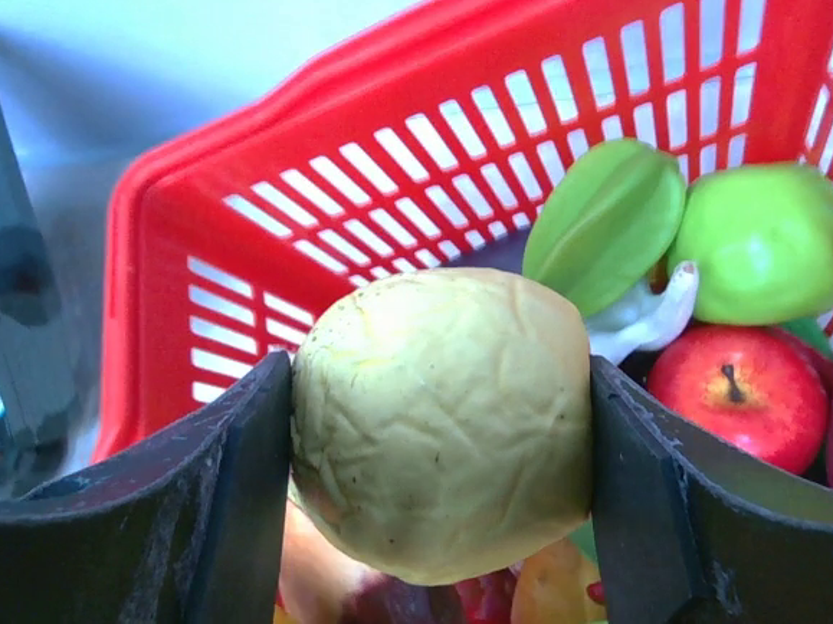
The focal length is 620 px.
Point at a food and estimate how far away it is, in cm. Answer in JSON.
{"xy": [443, 357], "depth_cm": 11.7}
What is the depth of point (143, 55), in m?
0.543
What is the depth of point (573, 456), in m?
0.122
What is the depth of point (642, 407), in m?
0.110
